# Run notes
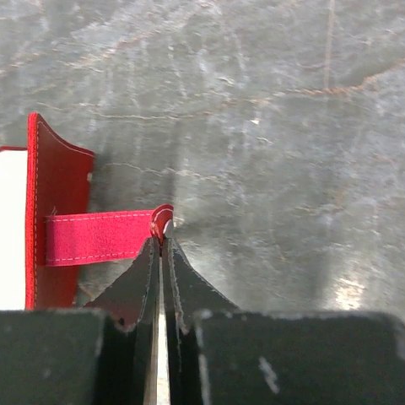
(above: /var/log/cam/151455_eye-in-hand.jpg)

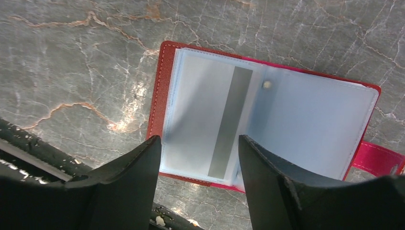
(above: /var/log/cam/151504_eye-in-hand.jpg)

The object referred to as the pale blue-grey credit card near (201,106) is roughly 97 millimetres long.
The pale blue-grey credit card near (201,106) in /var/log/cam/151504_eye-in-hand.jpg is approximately 61 millimetres in width.
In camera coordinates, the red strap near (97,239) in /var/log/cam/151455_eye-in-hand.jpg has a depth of 158 millimetres.
